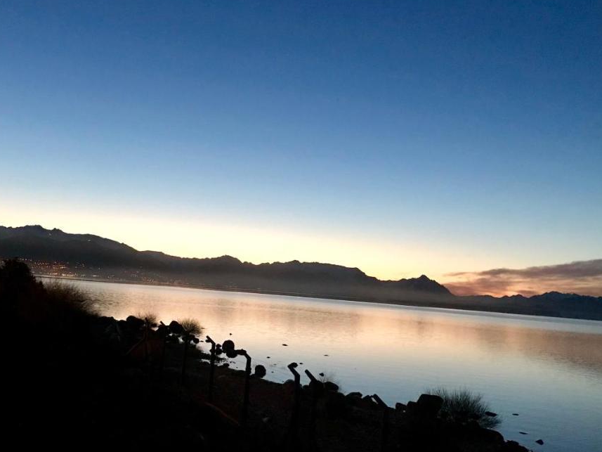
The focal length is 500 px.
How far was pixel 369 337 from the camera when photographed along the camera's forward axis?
6399cm

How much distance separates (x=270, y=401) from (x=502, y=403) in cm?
1684

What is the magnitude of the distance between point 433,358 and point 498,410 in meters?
21.7

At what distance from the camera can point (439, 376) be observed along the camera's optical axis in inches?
1493

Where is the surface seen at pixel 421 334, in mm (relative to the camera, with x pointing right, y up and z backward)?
(18715, -17020, -78741)

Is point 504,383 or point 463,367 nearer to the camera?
point 504,383

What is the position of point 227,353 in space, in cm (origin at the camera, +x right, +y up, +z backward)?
(-512, -889, -3424)

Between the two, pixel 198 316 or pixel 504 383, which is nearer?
pixel 504 383

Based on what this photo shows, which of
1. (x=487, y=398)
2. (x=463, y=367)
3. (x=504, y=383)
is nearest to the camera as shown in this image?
(x=487, y=398)

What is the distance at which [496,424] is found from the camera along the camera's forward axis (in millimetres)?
23379

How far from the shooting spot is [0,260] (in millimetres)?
38784

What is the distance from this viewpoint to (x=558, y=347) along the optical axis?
7233 cm

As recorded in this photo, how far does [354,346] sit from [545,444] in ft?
106

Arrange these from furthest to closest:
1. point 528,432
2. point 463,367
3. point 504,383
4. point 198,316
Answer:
point 198,316
point 463,367
point 504,383
point 528,432

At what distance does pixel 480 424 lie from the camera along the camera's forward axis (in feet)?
70.8

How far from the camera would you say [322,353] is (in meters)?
44.6

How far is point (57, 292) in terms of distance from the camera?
2383cm

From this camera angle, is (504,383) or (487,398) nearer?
(487,398)

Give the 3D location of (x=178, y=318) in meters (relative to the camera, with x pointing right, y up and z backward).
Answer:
(-14.65, -11.05, -58.48)

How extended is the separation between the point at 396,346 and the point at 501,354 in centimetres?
1215

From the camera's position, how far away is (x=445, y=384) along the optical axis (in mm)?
34744

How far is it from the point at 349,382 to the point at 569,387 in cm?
1782

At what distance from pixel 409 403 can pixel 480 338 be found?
2506 inches
